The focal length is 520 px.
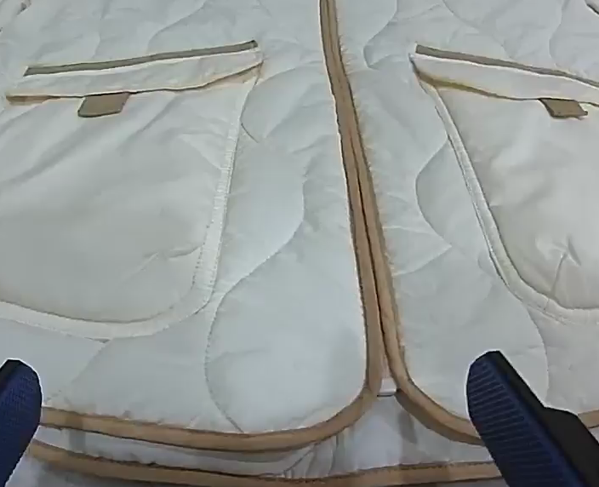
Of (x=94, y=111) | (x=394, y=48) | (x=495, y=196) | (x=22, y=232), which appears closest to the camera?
(x=22, y=232)

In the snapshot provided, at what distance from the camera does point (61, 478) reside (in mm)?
156

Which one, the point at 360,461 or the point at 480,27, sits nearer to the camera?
the point at 360,461

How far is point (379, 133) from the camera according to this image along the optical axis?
10.55 inches

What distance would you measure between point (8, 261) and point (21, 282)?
14 millimetres

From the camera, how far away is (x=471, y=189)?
0.781ft

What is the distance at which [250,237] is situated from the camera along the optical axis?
8.28 inches

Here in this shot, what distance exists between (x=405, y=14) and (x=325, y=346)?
279 mm

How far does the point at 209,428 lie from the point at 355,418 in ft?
0.152

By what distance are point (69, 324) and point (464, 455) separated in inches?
5.79

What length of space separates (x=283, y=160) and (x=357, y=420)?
13.0 cm

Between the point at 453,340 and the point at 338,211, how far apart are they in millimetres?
76

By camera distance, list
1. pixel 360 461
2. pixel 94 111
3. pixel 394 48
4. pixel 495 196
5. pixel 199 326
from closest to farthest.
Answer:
1. pixel 360 461
2. pixel 199 326
3. pixel 495 196
4. pixel 94 111
5. pixel 394 48

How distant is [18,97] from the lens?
0.288 meters

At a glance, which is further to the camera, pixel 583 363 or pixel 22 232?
pixel 22 232

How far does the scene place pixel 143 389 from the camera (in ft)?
0.543

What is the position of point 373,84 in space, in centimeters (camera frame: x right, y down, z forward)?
(4.5, -9.4, 30.2)

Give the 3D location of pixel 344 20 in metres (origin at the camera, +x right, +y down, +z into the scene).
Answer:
(0.034, -0.159, 0.352)

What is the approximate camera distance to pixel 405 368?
6.88 inches

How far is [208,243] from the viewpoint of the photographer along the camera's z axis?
0.205 m

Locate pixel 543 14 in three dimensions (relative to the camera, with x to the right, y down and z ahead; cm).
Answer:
(20.1, -17.9, 36.1)

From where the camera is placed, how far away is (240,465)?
0.156 metres

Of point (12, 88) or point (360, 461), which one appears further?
point (12, 88)
